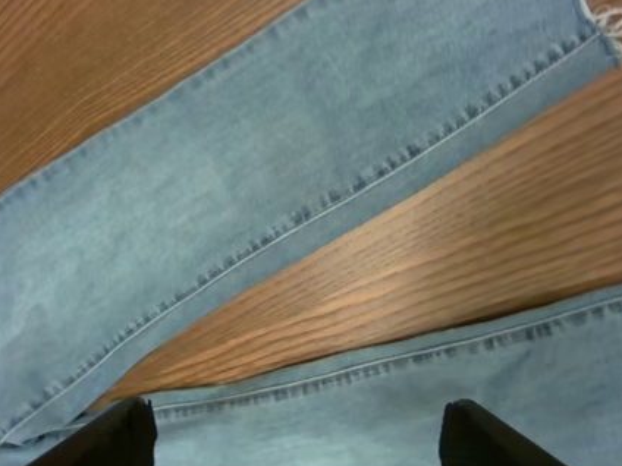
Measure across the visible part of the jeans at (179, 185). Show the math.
Actual span: about 17.4 cm
Opposite edges: (132, 114), (247, 286)
Span in pixels = sqrt((247 - 132)^2 + (286 - 114)^2) = 207 px
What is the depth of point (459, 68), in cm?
32.1
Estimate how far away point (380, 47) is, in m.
0.33
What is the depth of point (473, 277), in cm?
34.0
